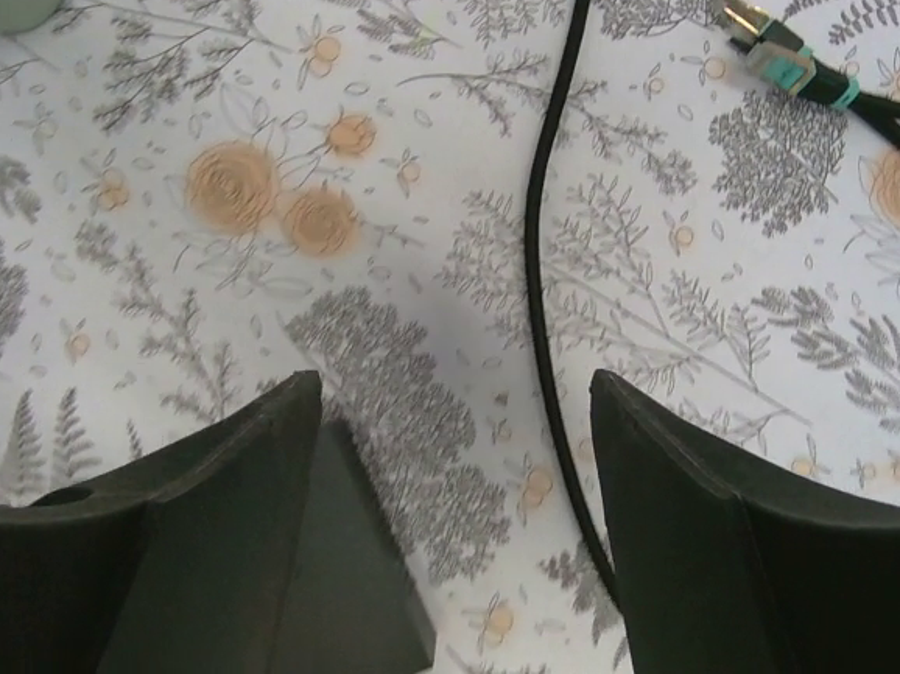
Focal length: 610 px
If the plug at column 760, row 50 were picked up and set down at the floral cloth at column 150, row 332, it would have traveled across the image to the left.
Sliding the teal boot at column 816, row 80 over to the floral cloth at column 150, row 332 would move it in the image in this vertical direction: down.
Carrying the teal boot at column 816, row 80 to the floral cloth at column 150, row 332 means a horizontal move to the left in the frame.
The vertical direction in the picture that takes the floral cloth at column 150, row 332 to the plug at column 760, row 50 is up.
